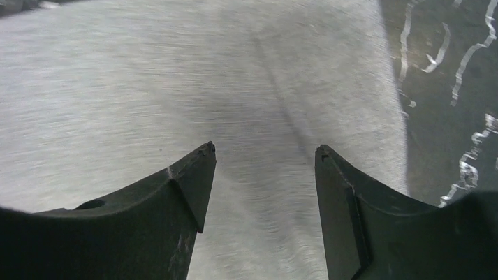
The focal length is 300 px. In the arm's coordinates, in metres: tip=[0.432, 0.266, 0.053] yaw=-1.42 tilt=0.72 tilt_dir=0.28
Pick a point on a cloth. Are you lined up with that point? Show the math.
Cloth: pixel (126, 79)
Going straight down, the gripper lands at: (271, 135)
Error right in the image ≈ -0.089 m
Error up in the image ≈ 0.034 m
Image right, in the arm's axes = (cos(yaw), sin(yaw)) = (cos(-1.42), sin(-1.42)) = (0.150, -0.989)
Image up, in the arm's axes = (-sin(yaw), cos(yaw)) = (0.989, 0.150)
Move = error right × image right + error up × image up = -0.089 × (0.150, -0.989) + 0.034 × (0.989, 0.150) = (0.020, 0.093) m
Target = tip + move = (0.432, 0.266) + (0.020, 0.093) = (0.452, 0.359) m
Length of the move = √(0.020² + 0.093²) = 0.095 m
Lined up (within 0.02 m)? 0.095 ≥ 0.02, so no
